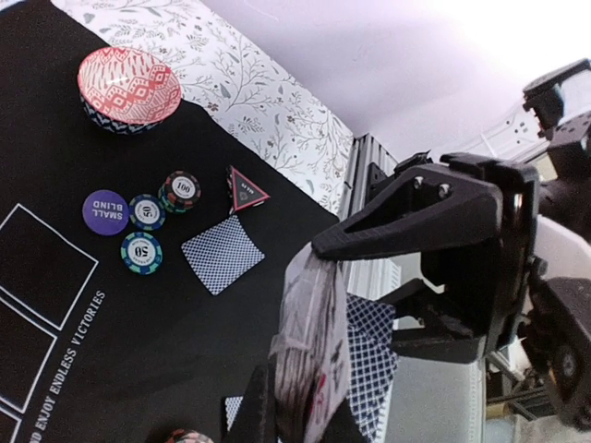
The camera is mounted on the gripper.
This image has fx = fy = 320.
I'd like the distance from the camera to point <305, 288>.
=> I'd say 0.114 m.
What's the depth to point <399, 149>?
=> It's about 0.772 m away.
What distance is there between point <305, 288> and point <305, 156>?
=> ~0.425 m
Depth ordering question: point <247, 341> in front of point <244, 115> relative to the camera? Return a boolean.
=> true
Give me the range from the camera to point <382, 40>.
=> It's about 0.585 m away.
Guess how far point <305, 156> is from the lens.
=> The depth is 0.519 m.
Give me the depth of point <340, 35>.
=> Depth: 0.599 m.
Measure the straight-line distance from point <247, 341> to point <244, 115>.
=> Approximately 0.325 m.
